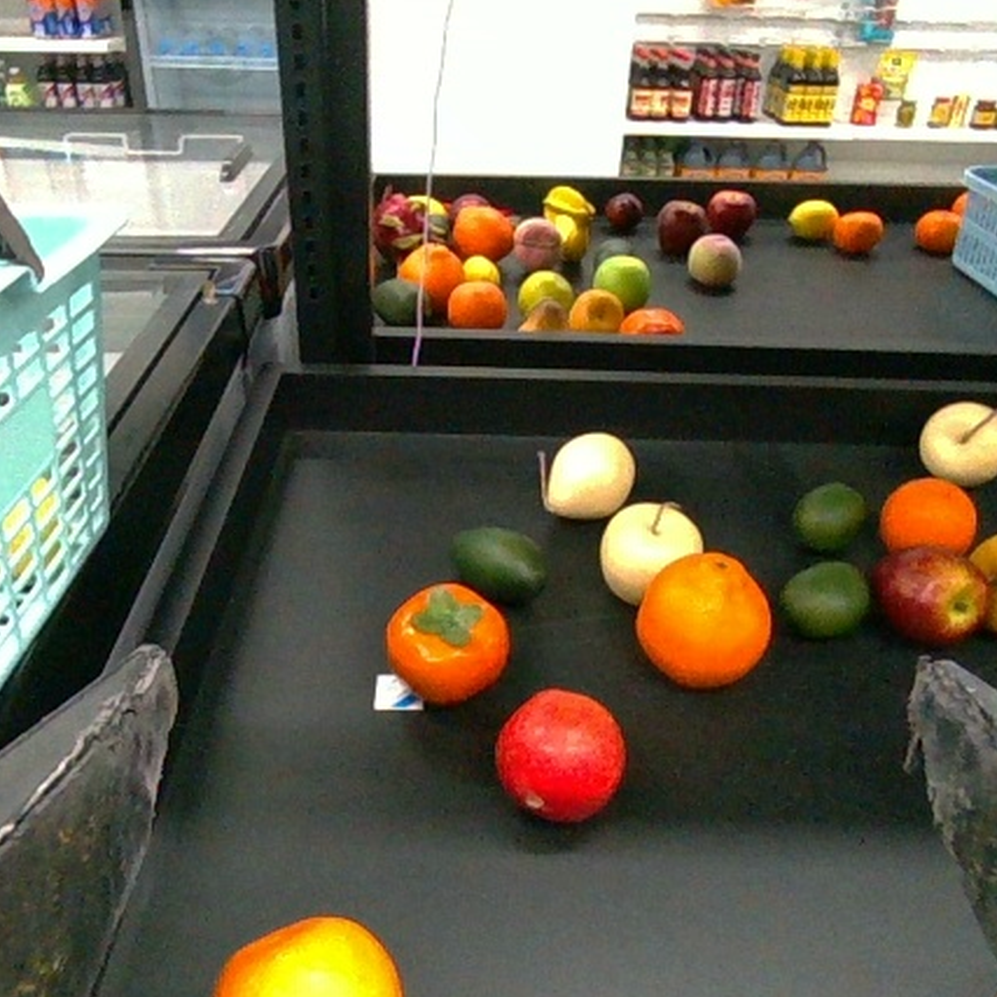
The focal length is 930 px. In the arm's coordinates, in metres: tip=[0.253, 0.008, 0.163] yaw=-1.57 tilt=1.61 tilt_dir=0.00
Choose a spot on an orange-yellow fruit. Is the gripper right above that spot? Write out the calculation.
Orange-yellow fruit: pixel (309, 981)
Spot straight below the gripper: below the picture
Error right in the picture ≈ -0.066 m
Error up in the picture ≈ 0.196 m
Picture right, in the arm's axes = (cos(yaw), sin(yaw)) = (cos(-1.57), sin(-1.57)) = (0.001, -1.000)
Picture up, in the arm's axes = (-sin(yaw), cos(yaw)) = (1.000, 0.001)
Move = error right × picture right + error up × picture up = -0.066 × (0.001, -1.000) + 0.196 × (1.000, 0.001) = (0.196, 0.066) m
Goal = tip + move = (0.253, 0.008) + (0.196, 0.066) = (0.449, 0.074) m
Distance to move = √(0.196² + 0.066²) = 0.207 m
Lined up (within 0.02 m)? 0.207 ≥ 0.02, so no
